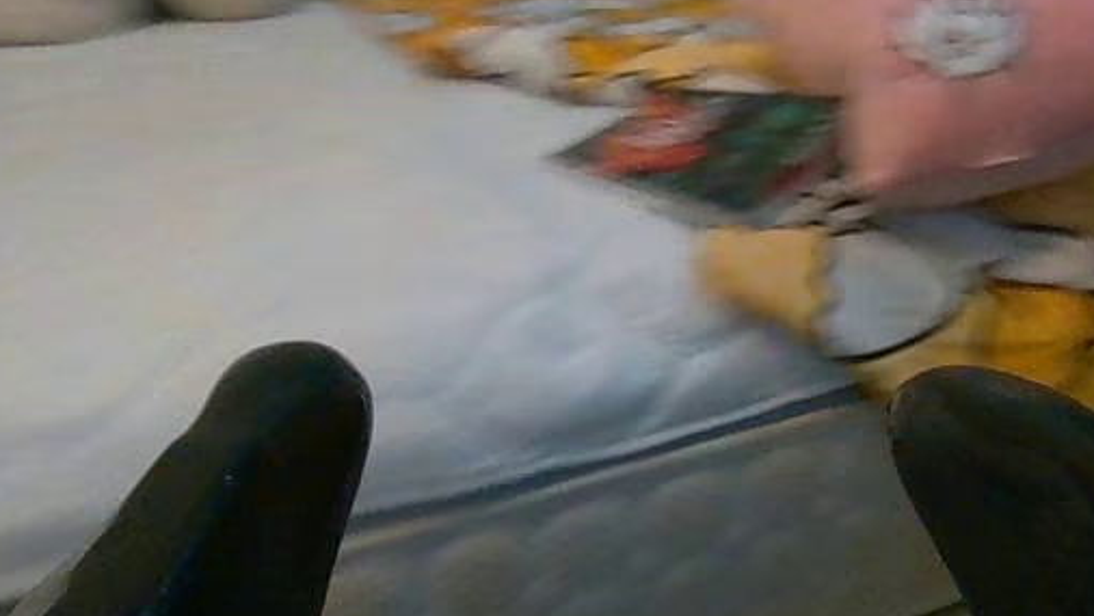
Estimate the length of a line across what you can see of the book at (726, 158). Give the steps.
Actual size ≈ 18.9 cm
Endpoints: (554, 158), (835, 158)
Apparent size = 835 - 554 = 281 px
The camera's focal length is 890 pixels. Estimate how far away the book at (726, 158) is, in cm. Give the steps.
Depth = focal length × actual size / apparent size = 890 × 18.9 / 281 = 59.9 cm
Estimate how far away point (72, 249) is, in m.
0.528
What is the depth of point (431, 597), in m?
0.455
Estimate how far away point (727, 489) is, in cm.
49.2
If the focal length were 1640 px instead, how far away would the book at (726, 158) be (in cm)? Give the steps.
Depth = focal length × actual size / apparent size = 1640 × 18.9 / 281 = 110.3 cm
